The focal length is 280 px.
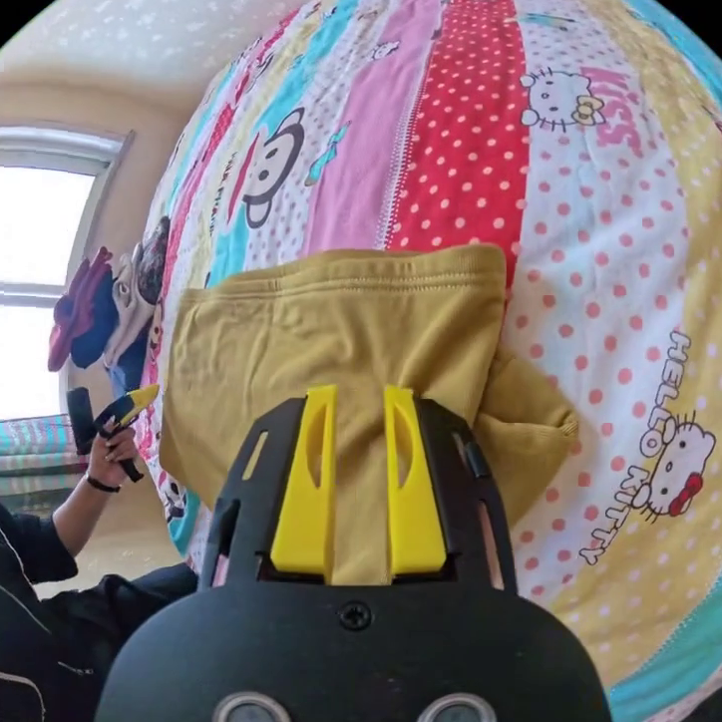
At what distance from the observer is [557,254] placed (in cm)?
13.4

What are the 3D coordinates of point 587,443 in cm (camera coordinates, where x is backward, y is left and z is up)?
(-11.5, -12.2, -3.9)

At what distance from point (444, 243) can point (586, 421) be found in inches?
5.53

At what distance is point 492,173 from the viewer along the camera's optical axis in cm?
15.8

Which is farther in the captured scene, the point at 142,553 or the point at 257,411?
the point at 142,553

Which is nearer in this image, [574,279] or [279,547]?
[279,547]

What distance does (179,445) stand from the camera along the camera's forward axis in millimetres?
345

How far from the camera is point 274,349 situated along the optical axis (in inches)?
9.83

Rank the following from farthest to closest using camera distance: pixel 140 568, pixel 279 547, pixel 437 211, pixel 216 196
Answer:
pixel 140 568
pixel 216 196
pixel 437 211
pixel 279 547

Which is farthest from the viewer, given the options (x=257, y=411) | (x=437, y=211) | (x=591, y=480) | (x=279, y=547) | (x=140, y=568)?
(x=140, y=568)

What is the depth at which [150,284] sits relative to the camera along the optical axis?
0.591m

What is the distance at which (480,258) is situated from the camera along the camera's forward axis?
13.9cm

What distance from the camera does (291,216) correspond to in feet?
0.952

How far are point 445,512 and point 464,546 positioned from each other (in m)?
0.011

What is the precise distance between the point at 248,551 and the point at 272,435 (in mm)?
41

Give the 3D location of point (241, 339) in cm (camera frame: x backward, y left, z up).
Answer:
(-28.3, 12.7, 2.5)

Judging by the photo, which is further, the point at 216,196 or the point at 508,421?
the point at 216,196

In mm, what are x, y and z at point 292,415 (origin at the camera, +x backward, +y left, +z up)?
(-98, 25, -19)

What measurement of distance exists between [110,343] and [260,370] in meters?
0.659

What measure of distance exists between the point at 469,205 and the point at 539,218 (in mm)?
48

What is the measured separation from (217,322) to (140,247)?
2.199 ft

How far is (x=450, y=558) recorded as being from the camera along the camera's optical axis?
5.5cm

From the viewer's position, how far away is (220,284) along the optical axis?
0.305 m
